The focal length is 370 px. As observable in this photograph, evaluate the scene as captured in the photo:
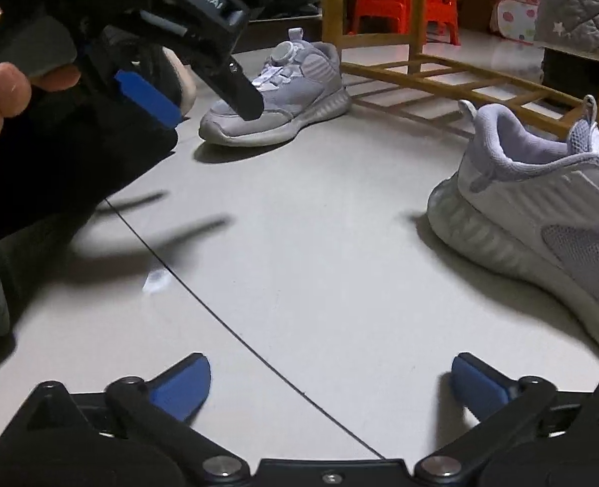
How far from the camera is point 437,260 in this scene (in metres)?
0.210

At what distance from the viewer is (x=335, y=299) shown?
19.0 cm

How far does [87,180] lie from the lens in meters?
0.282

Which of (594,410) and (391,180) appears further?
(391,180)

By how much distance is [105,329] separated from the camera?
18.0 cm

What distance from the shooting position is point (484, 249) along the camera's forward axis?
0.631ft

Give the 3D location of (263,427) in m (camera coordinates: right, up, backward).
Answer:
(-0.016, -0.072, -0.134)

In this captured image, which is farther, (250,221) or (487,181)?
(250,221)

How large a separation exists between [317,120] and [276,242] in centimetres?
22.8

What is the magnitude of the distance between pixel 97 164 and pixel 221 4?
0.216m

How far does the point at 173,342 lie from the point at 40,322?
0.099 meters

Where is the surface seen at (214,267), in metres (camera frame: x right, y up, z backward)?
(-0.051, -0.014, -0.218)

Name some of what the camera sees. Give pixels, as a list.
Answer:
- low bamboo shoe rack (482,79)

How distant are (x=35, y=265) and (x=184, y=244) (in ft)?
0.418

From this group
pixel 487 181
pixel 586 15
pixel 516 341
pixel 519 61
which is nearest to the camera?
pixel 516 341

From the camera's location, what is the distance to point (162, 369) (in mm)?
159

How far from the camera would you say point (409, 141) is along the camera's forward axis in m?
0.362

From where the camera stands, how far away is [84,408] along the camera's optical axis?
0.075m
